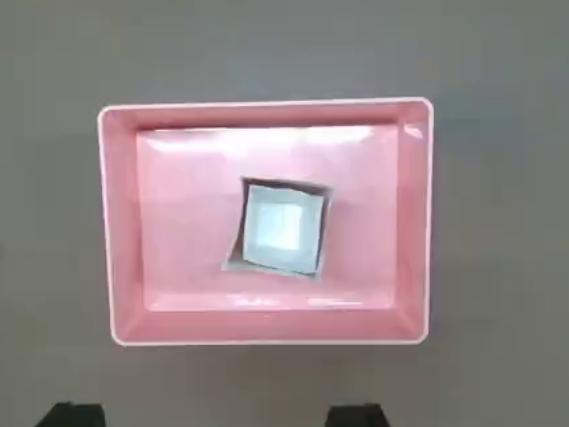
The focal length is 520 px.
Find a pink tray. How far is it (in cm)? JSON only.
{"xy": [175, 162], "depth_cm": 59.7}
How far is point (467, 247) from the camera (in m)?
0.596
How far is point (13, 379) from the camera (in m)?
0.649
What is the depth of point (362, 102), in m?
0.484
